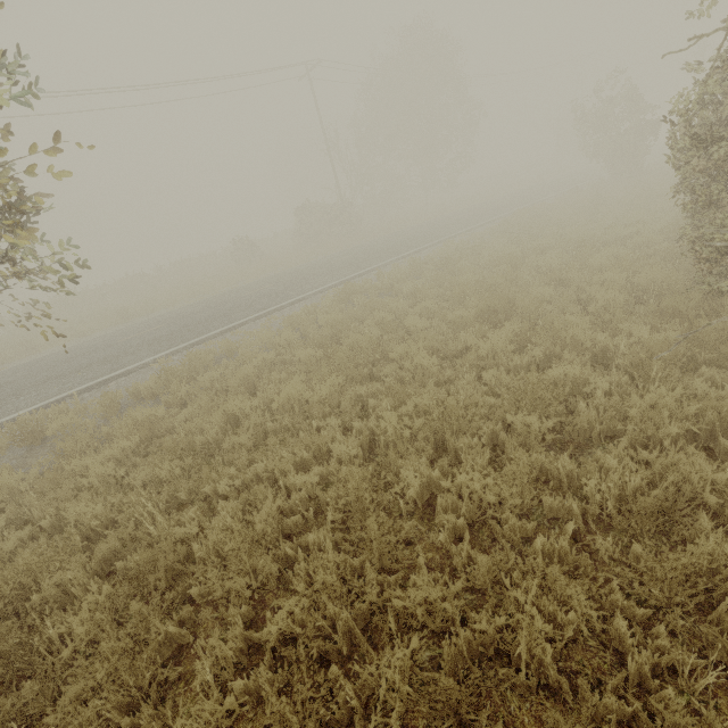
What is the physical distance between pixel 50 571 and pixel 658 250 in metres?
13.2

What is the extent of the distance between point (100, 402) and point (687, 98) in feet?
37.9

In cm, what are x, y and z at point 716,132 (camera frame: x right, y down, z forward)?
(514, -338, 532)

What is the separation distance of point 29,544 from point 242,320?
8.56 m

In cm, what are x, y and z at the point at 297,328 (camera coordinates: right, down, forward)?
(-195, -105, 1067)

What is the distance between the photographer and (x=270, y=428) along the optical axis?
5.97m

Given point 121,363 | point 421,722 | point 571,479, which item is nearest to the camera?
point 421,722

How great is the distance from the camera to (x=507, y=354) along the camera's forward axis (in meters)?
6.07

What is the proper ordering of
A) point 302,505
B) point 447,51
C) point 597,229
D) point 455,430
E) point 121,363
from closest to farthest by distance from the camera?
1. point 302,505
2. point 455,430
3. point 121,363
4. point 597,229
5. point 447,51

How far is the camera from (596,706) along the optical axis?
7.55 ft

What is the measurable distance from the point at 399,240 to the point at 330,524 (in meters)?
19.0

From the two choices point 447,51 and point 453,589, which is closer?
point 453,589

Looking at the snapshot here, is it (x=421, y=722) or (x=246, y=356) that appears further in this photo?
(x=246, y=356)

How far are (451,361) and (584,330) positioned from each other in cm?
233

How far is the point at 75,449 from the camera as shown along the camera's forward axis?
6445 millimetres

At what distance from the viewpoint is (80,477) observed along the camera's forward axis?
243 inches

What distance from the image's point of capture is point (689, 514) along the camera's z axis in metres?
3.39

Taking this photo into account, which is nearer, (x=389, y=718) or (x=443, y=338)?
(x=389, y=718)

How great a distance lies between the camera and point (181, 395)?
786 cm

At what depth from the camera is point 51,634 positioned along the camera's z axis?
3.35 meters

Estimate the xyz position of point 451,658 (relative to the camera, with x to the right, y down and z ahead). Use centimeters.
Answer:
(63, 213, 264)
